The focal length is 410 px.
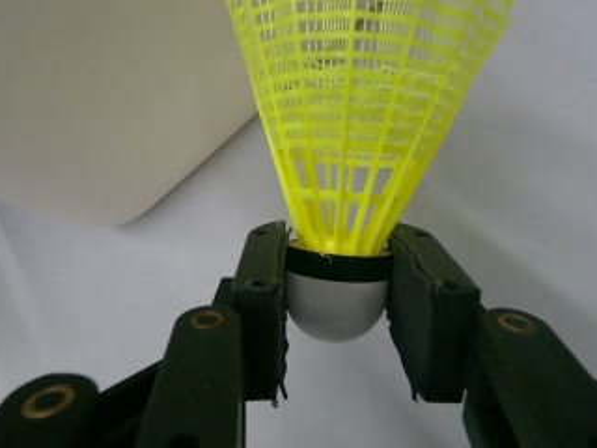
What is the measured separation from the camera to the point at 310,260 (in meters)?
0.087

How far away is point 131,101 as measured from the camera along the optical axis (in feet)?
0.417

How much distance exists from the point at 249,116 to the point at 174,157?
0.035 m

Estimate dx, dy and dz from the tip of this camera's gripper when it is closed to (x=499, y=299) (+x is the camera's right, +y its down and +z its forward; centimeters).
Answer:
(5.9, 1.9, 2.3)

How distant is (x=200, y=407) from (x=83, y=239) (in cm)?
17.0

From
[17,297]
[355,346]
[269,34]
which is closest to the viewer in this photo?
[269,34]

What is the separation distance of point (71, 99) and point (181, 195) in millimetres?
74

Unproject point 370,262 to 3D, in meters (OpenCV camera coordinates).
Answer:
(0.015, 0.008, 0.087)

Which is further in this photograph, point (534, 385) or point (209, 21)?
point (209, 21)

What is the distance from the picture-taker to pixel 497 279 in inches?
5.42

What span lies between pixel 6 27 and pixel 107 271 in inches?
4.57

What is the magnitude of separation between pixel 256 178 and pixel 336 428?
0.102 meters

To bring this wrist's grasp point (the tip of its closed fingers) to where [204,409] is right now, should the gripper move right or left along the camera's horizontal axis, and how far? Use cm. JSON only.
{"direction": "left", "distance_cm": 2.0}

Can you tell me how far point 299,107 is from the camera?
0.079 metres

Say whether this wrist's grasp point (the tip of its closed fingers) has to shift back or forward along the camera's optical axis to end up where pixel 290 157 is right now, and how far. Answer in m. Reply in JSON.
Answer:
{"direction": "back", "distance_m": 0.029}

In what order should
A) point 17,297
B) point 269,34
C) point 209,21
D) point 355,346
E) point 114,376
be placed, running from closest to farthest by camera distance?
point 269,34 < point 209,21 < point 355,346 < point 114,376 < point 17,297

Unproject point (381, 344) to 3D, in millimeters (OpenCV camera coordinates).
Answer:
(29, 42, 142)

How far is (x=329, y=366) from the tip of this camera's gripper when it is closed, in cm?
5.5

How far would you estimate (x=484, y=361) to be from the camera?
0.063 metres

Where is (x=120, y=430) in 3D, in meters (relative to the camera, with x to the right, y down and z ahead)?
(-0.027, 0.031, 0.060)

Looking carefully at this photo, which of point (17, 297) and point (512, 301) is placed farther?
point (17, 297)

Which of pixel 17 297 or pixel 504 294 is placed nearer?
pixel 504 294

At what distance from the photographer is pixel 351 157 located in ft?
0.263

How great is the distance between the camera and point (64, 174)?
5.32 inches

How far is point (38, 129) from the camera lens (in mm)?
116

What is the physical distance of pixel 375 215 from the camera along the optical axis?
8.6cm

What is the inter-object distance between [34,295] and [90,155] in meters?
0.098
